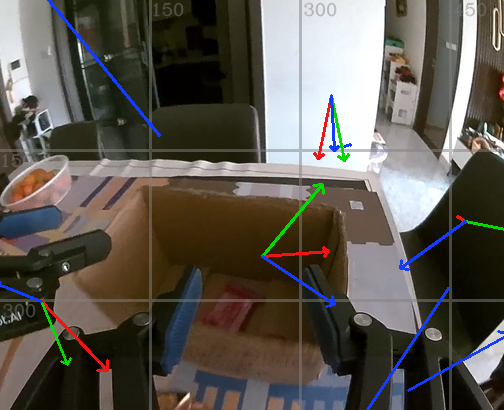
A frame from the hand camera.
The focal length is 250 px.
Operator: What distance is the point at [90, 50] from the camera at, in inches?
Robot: approximately 51.7 inches
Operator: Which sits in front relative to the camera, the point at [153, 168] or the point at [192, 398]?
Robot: the point at [192, 398]
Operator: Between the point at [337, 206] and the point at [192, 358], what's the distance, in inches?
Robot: approximately 15.1 inches
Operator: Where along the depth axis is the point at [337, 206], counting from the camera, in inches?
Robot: approximately 19.2 inches
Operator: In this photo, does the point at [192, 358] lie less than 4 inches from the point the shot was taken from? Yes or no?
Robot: no
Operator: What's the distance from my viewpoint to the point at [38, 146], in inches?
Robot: approximately 62.1 inches
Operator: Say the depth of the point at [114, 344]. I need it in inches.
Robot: approximately 2.4 inches
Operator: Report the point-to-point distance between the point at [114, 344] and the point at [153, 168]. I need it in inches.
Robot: approximately 25.3 inches
